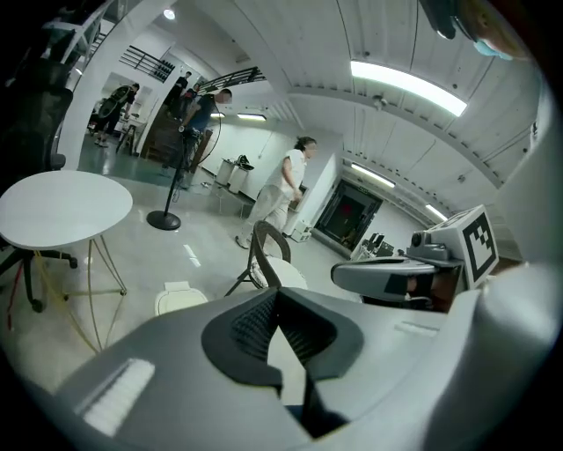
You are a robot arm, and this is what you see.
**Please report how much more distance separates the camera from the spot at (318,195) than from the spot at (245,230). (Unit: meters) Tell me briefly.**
Close to 1.63 m.

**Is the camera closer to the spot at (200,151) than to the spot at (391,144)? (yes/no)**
no

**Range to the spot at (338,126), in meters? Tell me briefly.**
Approximately 2.35 m.

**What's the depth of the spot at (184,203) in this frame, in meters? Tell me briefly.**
Around 1.77 m.

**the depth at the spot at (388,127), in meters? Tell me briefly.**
Close to 1.55 m.

